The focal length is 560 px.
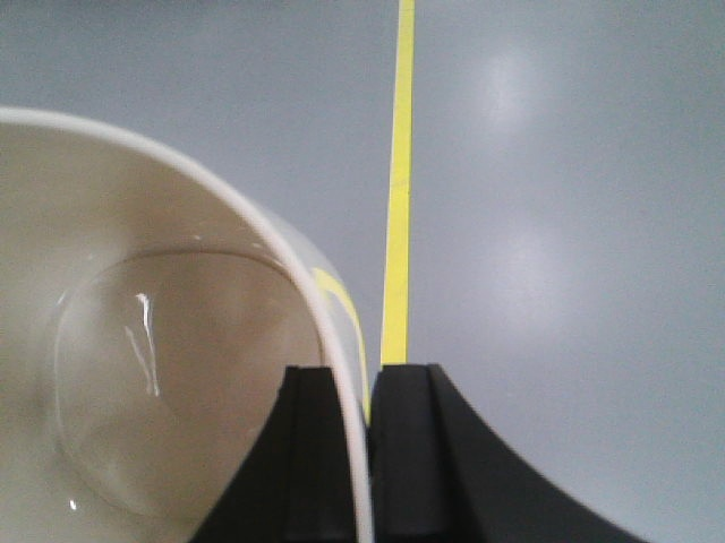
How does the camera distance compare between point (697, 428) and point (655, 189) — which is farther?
point (655, 189)

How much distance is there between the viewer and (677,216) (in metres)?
1.366

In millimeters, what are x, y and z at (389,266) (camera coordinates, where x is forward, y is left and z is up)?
(1330, -63, -31)

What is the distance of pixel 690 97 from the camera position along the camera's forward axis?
5.327 ft

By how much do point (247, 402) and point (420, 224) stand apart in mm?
1222

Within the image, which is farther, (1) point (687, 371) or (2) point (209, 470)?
(1) point (687, 371)

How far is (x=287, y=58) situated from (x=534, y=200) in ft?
3.139

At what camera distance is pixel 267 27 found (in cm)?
198.2

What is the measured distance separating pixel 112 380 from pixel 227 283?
52 mm

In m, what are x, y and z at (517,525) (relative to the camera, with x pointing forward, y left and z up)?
(0.068, -0.018, -0.033)

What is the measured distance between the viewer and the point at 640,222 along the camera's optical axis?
4.471ft

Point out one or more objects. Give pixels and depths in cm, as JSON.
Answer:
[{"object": "floor", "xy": [565, 226], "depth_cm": 137.3}, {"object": "white bin", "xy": [146, 375], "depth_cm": 20.6}]

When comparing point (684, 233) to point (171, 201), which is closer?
point (171, 201)

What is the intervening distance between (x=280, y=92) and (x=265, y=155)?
28.4cm

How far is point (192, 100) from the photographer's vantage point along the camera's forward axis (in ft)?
5.763

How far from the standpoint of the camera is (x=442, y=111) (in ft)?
5.463

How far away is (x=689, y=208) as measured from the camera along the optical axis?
137.8 centimetres

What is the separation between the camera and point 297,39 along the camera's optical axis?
1925mm
